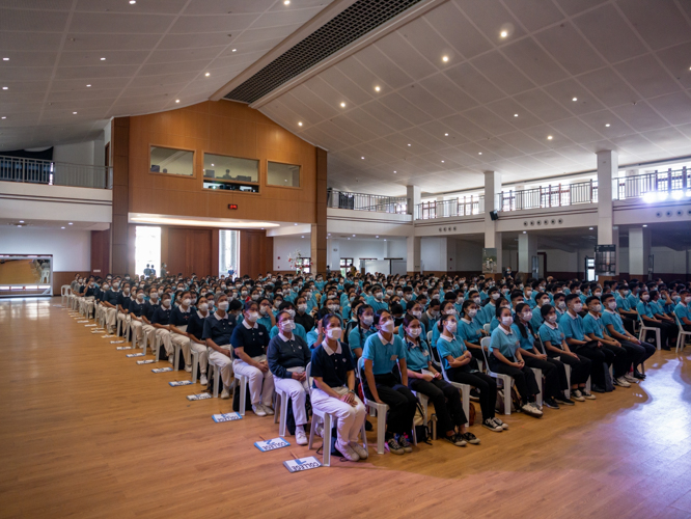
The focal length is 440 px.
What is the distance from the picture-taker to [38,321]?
42.3 feet

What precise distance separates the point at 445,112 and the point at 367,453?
14457 millimetres

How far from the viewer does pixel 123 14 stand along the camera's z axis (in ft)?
26.8

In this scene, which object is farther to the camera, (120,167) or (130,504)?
(120,167)

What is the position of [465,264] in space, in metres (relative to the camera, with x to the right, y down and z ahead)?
(7.44, 0.29, 27.20)

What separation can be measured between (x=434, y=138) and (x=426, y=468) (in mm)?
16332

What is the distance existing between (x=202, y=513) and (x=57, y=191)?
16.3m

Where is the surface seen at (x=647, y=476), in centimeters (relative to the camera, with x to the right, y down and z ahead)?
(253, 182, 367)

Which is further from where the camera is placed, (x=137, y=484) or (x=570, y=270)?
(x=570, y=270)

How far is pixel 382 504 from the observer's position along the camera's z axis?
3238 millimetres

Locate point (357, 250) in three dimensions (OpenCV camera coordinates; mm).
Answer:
(815, -602, 29922)

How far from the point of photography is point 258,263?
25.2 meters

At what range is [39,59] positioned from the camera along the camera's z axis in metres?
9.34

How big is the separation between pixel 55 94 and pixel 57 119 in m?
3.58

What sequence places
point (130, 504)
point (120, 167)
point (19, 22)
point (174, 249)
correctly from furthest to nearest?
point (174, 249), point (120, 167), point (19, 22), point (130, 504)

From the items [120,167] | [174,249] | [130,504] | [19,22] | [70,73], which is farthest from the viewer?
[174,249]

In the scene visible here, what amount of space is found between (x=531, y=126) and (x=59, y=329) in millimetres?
16317

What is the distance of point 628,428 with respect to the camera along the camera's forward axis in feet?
15.7

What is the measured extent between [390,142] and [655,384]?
49.4ft

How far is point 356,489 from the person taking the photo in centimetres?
347

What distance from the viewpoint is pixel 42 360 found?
25.8 ft

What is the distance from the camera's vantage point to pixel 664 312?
9734 mm
